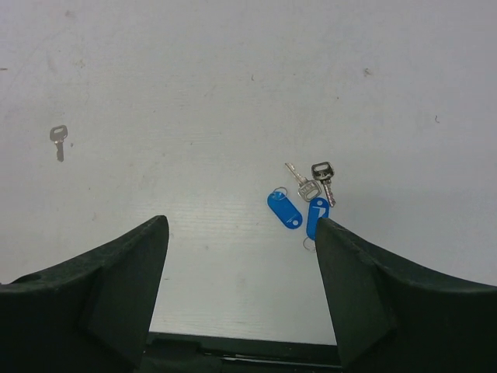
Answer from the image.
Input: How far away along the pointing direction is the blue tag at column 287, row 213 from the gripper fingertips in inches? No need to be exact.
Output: 5
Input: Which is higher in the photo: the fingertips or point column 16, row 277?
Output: The fingertips
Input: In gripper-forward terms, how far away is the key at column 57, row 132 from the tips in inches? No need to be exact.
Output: 9
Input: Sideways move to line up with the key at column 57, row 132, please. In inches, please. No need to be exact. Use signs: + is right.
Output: -10
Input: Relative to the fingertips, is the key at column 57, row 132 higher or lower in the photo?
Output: Higher
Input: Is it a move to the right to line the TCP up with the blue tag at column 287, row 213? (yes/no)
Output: Yes
